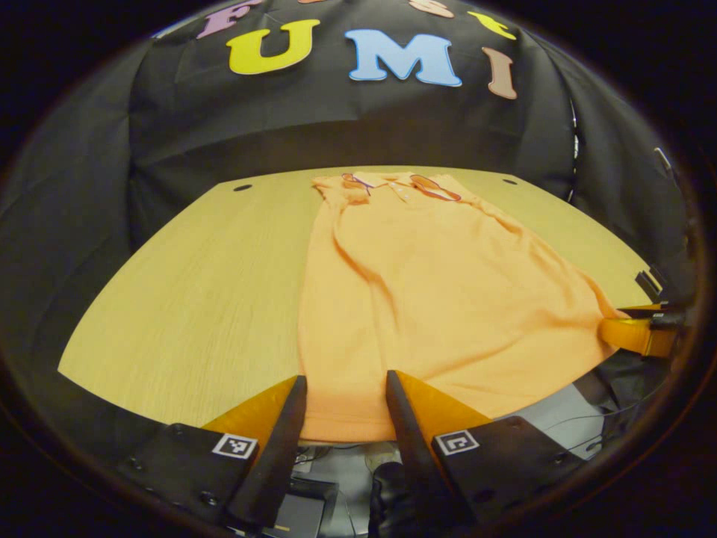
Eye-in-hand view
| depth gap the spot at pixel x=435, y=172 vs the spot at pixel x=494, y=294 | 16.8 inches |
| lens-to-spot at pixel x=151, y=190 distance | 24.8 inches |
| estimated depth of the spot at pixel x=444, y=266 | 9.9 inches |
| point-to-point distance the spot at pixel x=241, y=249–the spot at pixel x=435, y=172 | 23.4 inches |
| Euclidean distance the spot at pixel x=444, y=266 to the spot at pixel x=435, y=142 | 24.8 inches |
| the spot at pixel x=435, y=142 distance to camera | 25.5 inches |
